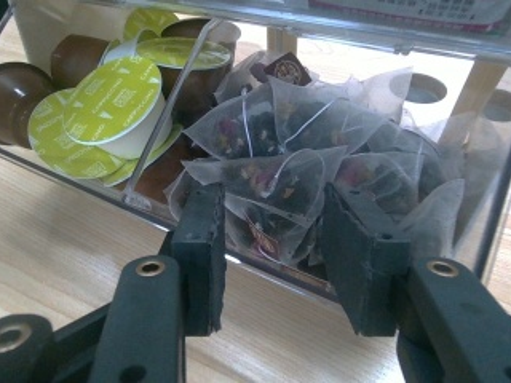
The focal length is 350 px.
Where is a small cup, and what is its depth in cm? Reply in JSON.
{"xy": [77, 53], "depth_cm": 21.0}
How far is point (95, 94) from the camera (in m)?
0.169
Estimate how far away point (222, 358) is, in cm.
17.3
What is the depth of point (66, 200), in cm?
25.1
